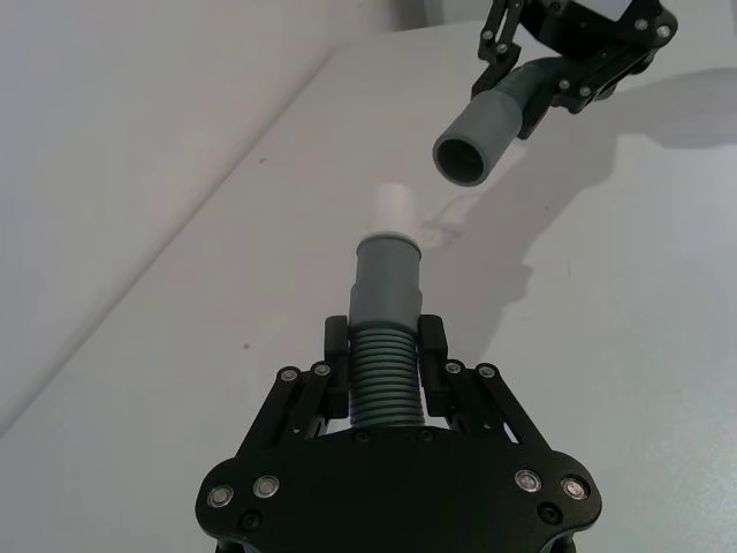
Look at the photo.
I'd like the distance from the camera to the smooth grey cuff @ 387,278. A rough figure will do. About 180 mm from the camera.
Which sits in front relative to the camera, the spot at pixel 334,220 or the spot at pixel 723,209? The nearer one is the spot at pixel 723,209.
